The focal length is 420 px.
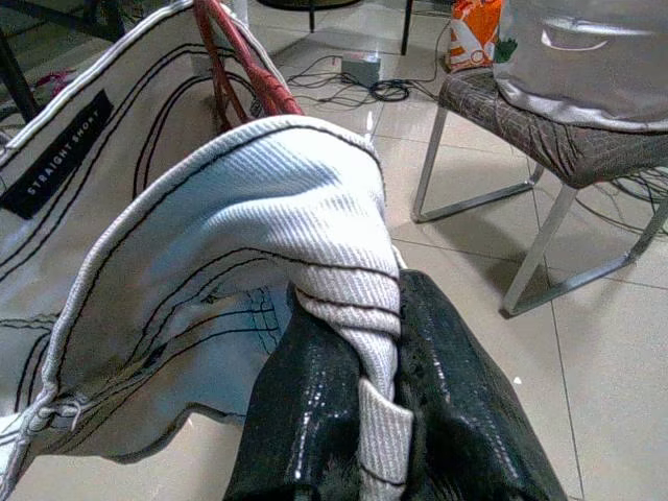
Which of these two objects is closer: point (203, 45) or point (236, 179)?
point (236, 179)

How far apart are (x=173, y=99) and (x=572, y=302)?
3.547 ft

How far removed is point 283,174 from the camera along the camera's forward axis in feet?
0.225

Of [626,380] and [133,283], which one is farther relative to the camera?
[626,380]

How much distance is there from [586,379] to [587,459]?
169 mm

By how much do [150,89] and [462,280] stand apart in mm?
996

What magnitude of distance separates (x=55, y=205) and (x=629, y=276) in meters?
1.278

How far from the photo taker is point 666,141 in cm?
75.2

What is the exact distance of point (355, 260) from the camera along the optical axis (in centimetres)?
6.5

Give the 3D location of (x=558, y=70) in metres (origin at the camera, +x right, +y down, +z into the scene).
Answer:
(0.393, -0.309, 0.731)

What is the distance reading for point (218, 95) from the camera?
0.211 meters

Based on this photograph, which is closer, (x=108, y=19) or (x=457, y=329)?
(x=457, y=329)

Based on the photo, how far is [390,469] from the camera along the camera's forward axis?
6.1 centimetres

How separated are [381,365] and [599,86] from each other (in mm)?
849

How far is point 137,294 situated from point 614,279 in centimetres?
125.6

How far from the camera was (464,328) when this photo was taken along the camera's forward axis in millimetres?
70

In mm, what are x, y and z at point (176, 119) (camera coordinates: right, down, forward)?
(-79, -64, 210)

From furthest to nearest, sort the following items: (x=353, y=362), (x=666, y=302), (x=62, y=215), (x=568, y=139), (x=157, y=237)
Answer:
(x=666, y=302)
(x=568, y=139)
(x=62, y=215)
(x=157, y=237)
(x=353, y=362)

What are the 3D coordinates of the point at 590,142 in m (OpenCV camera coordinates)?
(0.444, -0.182, 0.725)

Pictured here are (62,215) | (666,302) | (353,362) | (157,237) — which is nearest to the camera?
(353,362)

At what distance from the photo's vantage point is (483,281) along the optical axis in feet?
3.546

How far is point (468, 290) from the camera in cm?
105.8

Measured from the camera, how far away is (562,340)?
0.955 m
